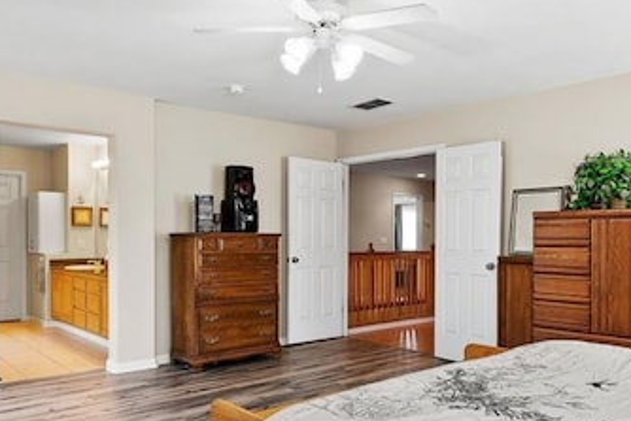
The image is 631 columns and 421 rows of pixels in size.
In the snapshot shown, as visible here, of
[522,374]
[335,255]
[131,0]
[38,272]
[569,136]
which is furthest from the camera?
[38,272]

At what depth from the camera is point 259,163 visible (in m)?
6.51

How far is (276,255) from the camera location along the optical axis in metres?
6.00

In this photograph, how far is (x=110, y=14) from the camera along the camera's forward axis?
11.6 ft

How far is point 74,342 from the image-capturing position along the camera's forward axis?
7.03 meters

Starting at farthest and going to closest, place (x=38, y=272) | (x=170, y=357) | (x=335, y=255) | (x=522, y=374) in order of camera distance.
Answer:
1. (x=38, y=272)
2. (x=335, y=255)
3. (x=170, y=357)
4. (x=522, y=374)

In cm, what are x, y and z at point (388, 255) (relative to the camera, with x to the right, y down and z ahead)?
(106, 64, 808)

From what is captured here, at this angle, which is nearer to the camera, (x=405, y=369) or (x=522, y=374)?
(x=522, y=374)

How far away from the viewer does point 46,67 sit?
4739 millimetres

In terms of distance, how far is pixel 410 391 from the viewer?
6.79 ft

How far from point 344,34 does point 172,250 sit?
340cm

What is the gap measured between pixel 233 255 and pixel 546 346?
3.53 metres

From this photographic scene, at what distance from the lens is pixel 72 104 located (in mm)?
5222

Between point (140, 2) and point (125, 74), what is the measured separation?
64.4 inches

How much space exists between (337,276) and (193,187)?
204cm

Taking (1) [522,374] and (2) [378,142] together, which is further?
(2) [378,142]

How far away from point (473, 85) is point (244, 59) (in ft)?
6.34

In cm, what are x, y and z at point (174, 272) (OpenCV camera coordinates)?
(-134, 61, 586)

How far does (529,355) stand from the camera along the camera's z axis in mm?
2592

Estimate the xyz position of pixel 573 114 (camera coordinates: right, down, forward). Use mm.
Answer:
(2202, -821, 4671)

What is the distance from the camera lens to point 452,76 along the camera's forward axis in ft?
14.9

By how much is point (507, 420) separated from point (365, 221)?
7.79 metres

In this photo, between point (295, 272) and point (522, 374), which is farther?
point (295, 272)
